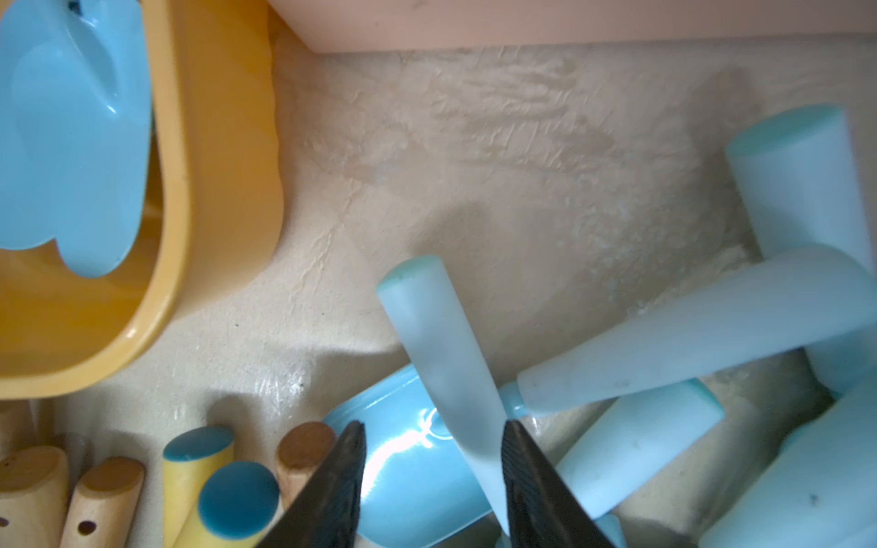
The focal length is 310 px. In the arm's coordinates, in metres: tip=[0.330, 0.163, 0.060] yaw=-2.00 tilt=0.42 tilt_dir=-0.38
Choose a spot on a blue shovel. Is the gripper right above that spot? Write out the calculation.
Blue shovel: pixel (441, 342)
Spot straight below the gripper: (436, 420)
Gap right in the image ≈ 0.001 m
Gap up in the image ≈ 0.027 m
Image right, in the arm's axes = (cos(yaw), sin(yaw)) = (cos(-2.00), sin(-2.00)) = (-0.416, -0.909)
Image up, in the arm's axes = (-sin(yaw), cos(yaw)) = (0.909, -0.416)
Move = gap right × image right + gap up × image up = 0.001 × (-0.416, -0.909) + 0.027 × (0.909, -0.416) = (0.024, -0.012) m
Goal = tip + move = (0.330, 0.163) + (0.024, -0.012) = (0.354, 0.151) m
Distance to move = √(0.024² + (-0.012)²) = 0.027 m
Lined up (within 0.02 m)? 0.027 ≥ 0.02, so no
